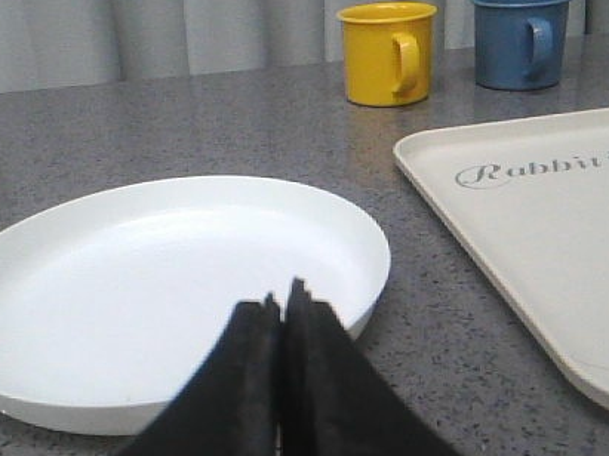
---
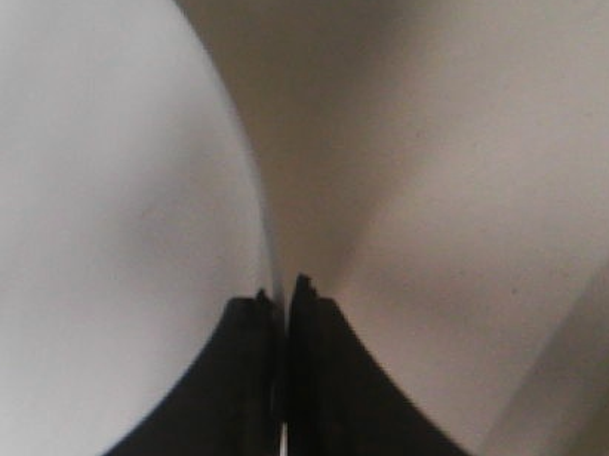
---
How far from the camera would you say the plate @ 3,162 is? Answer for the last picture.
6.3 in
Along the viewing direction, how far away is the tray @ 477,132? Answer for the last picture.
5.6 in
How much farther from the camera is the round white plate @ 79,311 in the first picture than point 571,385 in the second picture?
6.5 in
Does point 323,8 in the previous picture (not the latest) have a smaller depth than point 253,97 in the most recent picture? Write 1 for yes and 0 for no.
0
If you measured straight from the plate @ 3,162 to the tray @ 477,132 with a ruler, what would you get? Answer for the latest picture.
4.0 in
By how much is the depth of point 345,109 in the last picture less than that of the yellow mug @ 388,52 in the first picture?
15.5 in
